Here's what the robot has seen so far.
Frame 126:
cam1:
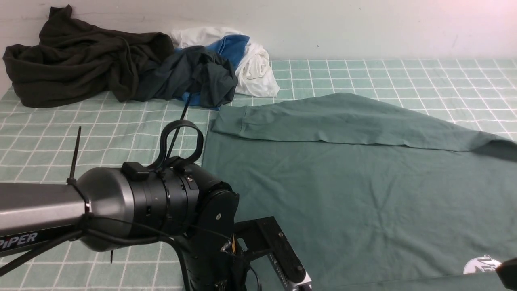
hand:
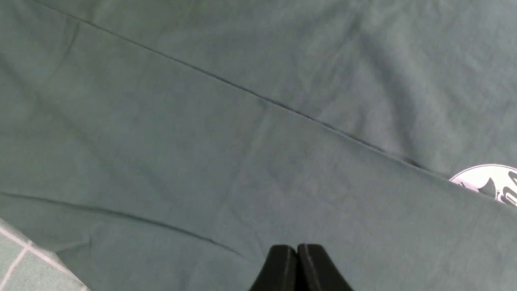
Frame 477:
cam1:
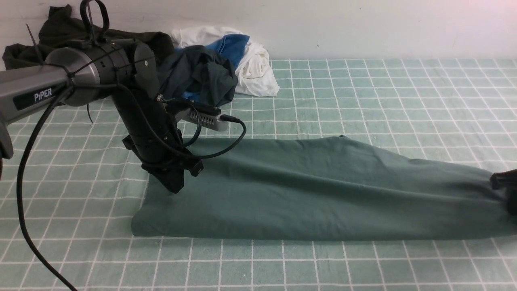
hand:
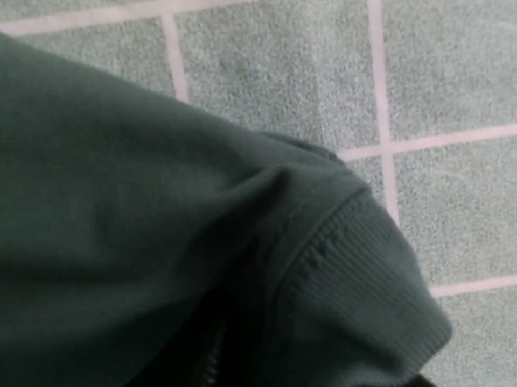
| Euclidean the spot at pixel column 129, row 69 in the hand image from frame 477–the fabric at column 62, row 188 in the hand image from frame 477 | 0.032 m |
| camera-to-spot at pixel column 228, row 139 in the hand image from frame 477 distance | 0.107 m |
